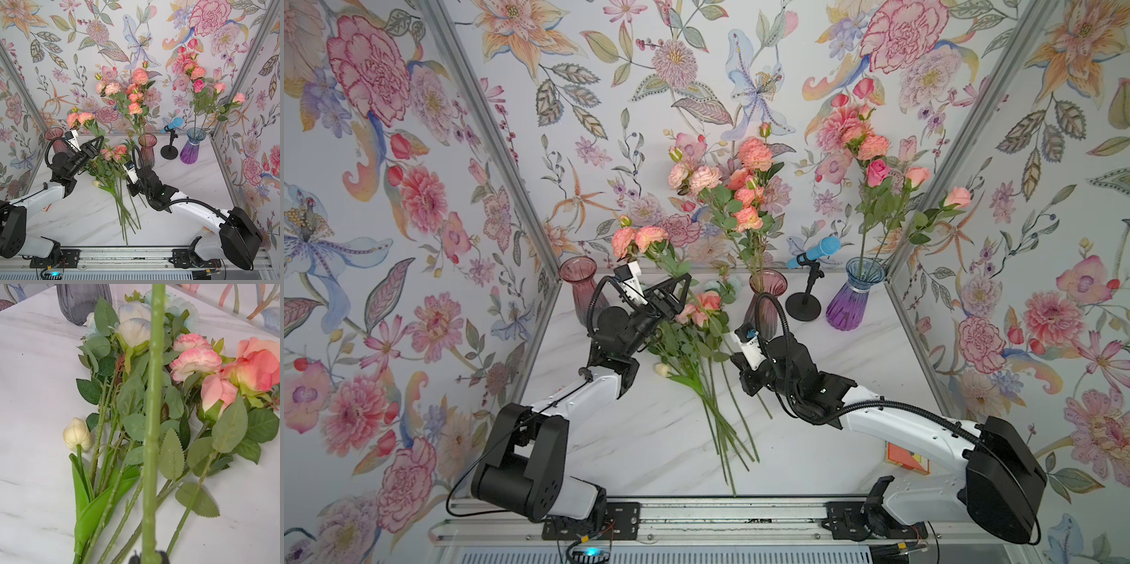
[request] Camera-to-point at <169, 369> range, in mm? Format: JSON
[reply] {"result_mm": 355}
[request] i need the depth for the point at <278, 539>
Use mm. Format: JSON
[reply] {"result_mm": 259}
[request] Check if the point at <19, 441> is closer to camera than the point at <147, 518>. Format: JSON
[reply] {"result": false}
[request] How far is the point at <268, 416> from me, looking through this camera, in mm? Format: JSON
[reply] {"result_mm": 301}
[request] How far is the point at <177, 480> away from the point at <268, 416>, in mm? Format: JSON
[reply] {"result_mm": 137}
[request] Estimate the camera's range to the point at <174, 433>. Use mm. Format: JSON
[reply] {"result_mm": 289}
